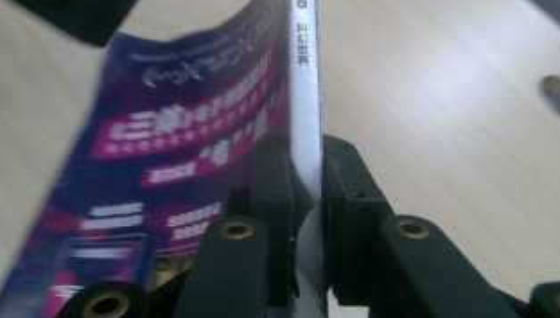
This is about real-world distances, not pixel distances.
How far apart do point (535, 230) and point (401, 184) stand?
10.0cm

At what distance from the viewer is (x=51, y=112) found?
22.3cm

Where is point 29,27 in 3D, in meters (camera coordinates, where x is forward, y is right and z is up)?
(0.242, -0.163, 0.086)

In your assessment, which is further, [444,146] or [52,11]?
[444,146]

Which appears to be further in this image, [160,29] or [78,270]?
[160,29]

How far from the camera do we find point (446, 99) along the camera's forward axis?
1.006 ft

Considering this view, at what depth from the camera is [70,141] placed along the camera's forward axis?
8.61 inches

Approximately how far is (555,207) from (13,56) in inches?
14.92

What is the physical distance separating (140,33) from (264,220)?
9.12 inches

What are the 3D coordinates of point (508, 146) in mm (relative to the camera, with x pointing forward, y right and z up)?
(302, 173, 10)

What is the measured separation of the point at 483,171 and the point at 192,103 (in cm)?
20.9

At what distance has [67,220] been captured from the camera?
7.91 inches

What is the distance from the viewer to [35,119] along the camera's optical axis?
0.219 metres

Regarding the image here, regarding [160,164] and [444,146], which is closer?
[160,164]

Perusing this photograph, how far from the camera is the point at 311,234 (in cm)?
8.2

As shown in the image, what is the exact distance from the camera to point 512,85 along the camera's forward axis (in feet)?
1.096

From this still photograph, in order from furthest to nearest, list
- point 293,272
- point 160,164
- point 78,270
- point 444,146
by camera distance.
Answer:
point 444,146 → point 160,164 → point 78,270 → point 293,272

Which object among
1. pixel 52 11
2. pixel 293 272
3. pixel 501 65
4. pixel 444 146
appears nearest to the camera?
pixel 293 272

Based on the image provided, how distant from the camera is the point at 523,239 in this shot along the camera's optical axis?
26.7 cm

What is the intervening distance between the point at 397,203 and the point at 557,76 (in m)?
0.225

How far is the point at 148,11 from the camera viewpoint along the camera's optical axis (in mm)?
271

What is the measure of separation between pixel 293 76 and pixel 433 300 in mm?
56

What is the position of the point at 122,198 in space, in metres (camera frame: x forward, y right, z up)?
(0.212, -0.086, -0.022)
